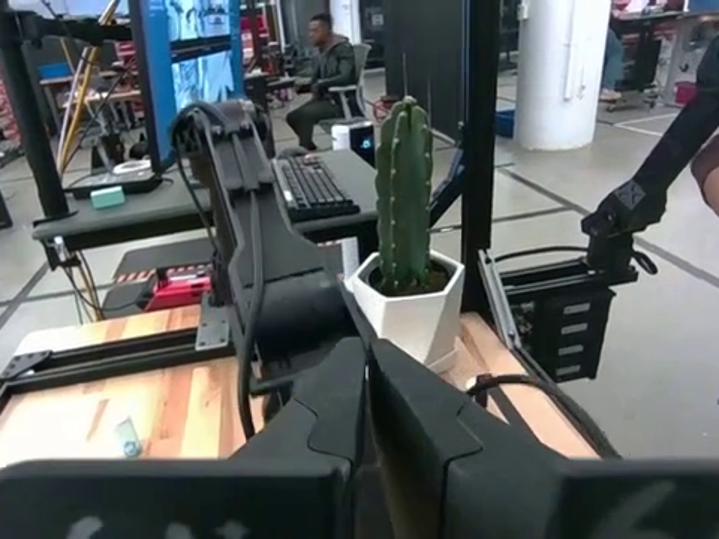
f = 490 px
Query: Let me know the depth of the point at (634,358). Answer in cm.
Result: 191.8 centimetres
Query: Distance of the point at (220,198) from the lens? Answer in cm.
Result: 35.3 centimetres
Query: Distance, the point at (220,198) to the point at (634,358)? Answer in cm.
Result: 197.8 centimetres
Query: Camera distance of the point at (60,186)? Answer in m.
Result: 0.915 metres
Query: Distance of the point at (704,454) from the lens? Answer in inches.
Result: 59.8 inches
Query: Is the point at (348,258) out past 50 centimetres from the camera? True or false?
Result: true
